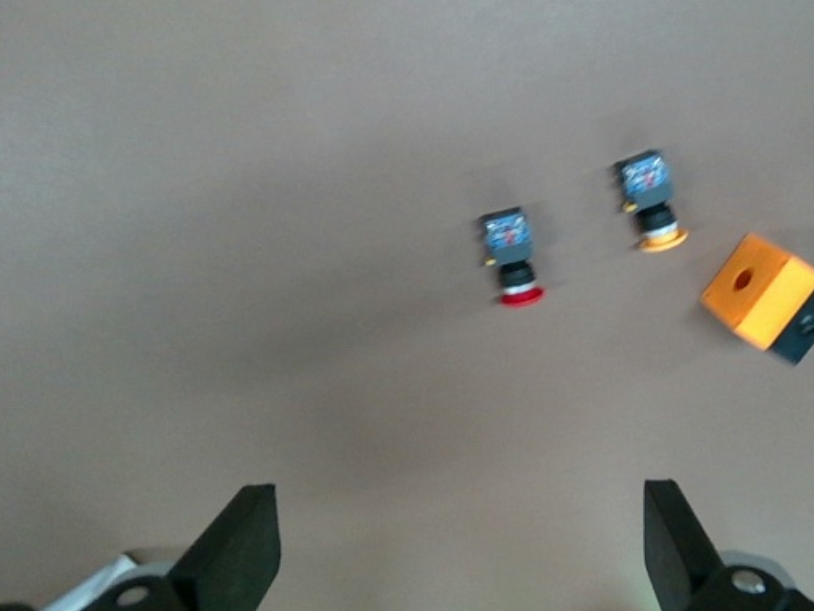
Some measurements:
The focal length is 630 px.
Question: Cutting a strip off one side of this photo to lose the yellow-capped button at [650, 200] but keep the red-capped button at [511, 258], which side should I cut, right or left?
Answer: right

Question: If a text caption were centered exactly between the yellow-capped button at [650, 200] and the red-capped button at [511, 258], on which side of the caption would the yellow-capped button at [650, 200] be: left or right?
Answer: right

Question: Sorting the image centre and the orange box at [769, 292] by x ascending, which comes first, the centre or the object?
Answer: the centre

